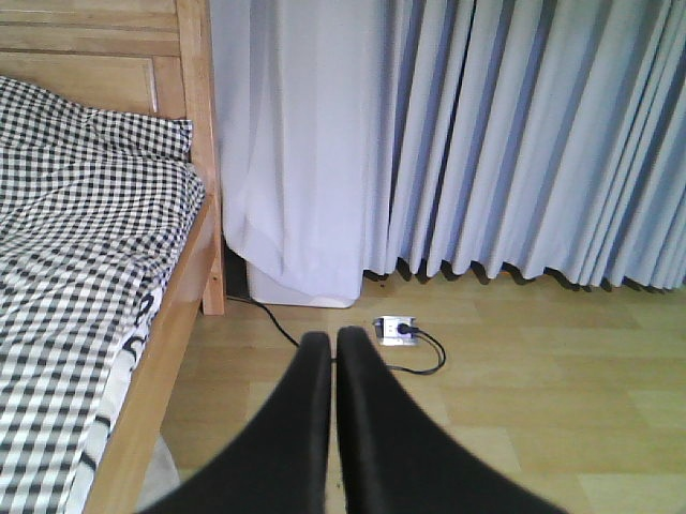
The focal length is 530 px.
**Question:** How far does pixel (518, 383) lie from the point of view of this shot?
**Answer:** 142 cm

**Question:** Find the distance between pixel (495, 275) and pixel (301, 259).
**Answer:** 70 cm

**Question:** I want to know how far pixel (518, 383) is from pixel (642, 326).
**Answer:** 55 cm

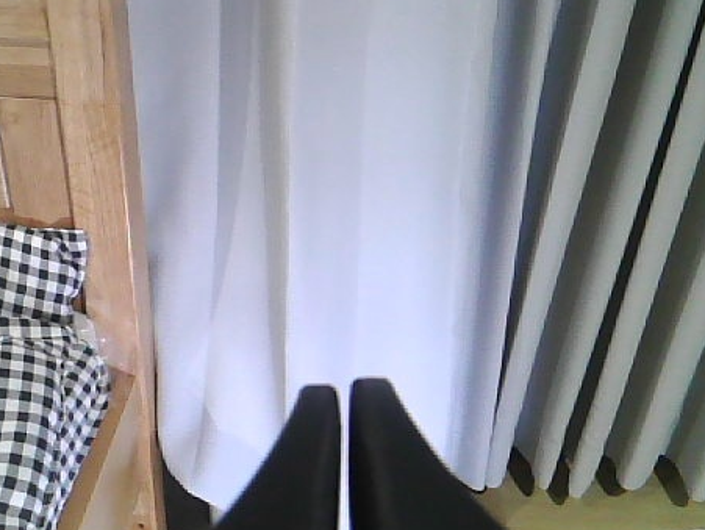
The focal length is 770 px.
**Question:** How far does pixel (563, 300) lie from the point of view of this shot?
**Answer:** 119 cm

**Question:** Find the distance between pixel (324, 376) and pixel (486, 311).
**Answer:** 28 cm

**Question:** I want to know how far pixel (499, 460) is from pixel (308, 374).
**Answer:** 47 cm

